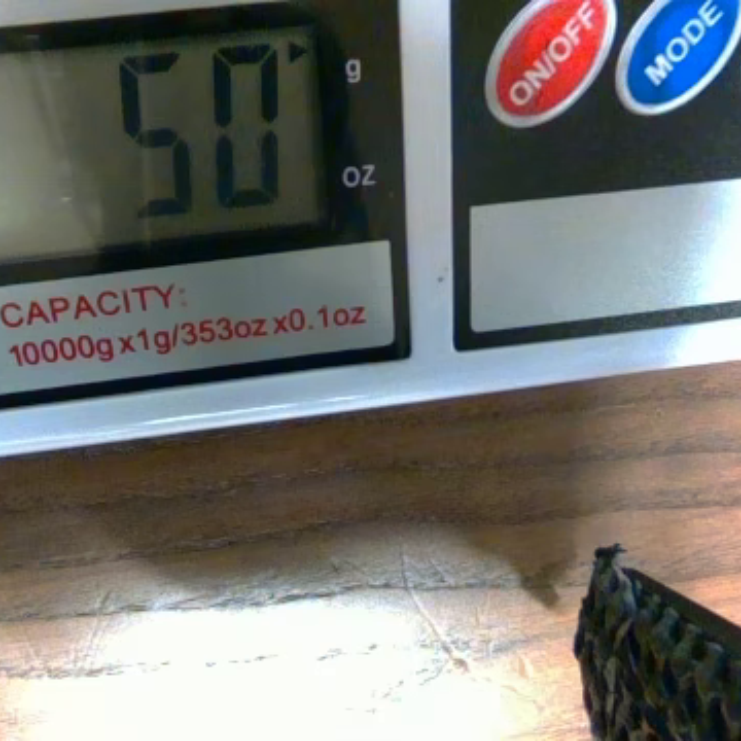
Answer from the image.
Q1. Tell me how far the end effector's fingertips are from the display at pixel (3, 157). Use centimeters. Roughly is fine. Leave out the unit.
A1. 7

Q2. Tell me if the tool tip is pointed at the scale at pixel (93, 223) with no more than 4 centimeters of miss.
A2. no

